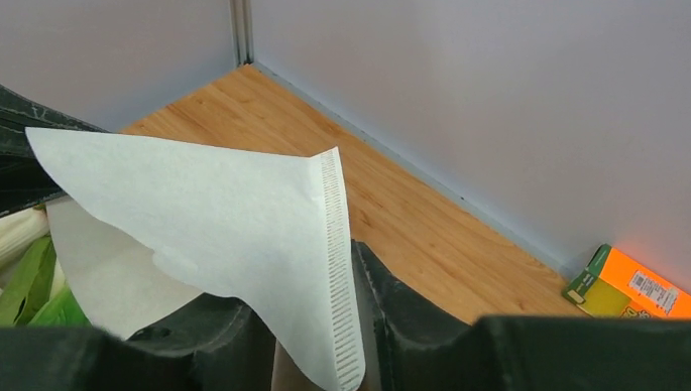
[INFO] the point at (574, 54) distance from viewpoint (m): 0.524
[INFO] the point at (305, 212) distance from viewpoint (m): 0.148
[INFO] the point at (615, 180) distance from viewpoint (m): 0.574
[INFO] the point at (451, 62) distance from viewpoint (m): 0.636
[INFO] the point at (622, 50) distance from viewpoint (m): 0.490
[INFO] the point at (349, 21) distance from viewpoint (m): 0.720
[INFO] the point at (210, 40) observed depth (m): 0.874
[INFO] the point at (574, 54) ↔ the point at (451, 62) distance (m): 0.163
